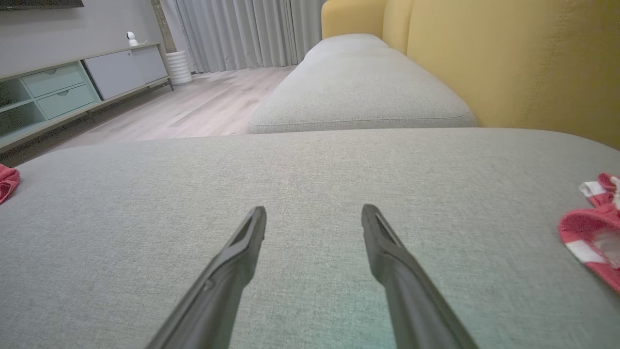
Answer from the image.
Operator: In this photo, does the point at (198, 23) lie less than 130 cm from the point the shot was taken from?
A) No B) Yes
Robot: A) No
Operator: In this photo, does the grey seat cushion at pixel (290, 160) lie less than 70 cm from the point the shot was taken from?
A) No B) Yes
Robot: B) Yes
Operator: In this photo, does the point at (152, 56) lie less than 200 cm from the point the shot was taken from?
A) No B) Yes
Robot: A) No
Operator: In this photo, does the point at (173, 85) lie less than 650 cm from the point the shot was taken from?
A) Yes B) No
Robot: A) Yes
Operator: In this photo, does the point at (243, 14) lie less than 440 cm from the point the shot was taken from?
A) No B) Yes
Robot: B) Yes
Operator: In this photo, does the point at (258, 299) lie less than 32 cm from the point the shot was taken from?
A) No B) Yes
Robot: B) Yes
